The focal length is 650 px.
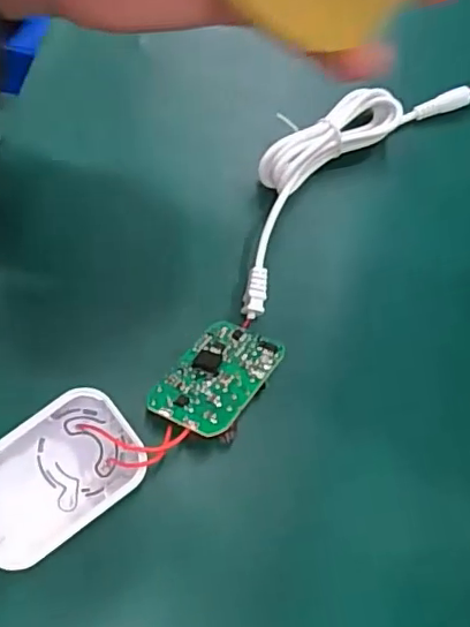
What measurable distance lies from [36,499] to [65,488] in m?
0.013

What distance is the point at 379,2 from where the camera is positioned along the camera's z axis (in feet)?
0.646

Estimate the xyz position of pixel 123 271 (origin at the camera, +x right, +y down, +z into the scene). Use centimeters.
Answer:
(-5.4, -2.0, 31.5)

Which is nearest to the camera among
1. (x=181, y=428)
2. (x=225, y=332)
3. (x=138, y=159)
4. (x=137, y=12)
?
(x=137, y=12)

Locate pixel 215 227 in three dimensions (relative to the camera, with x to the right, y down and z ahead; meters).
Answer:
(-0.010, -0.043, 0.330)

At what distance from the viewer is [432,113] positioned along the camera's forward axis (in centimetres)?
35.5

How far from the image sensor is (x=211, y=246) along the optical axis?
32.7cm

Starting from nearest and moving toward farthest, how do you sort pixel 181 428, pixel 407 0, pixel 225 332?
pixel 407 0 < pixel 181 428 < pixel 225 332

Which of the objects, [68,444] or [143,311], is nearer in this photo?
[68,444]

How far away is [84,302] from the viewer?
308mm

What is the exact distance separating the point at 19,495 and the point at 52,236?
124 mm

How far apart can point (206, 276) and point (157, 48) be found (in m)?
0.121

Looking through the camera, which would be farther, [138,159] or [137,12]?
[138,159]

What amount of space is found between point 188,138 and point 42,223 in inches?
3.43

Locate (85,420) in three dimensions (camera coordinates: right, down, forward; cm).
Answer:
(-6.4, 4.5, 27.3)

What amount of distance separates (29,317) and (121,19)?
13.8 cm

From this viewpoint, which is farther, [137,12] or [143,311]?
[143,311]

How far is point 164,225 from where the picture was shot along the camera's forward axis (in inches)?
12.84

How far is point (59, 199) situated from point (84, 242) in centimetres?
2.4

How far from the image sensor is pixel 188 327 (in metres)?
0.316

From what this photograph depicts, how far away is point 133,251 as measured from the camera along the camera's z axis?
1.046ft

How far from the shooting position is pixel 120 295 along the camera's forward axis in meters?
0.312

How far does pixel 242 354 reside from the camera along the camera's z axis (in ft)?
0.932
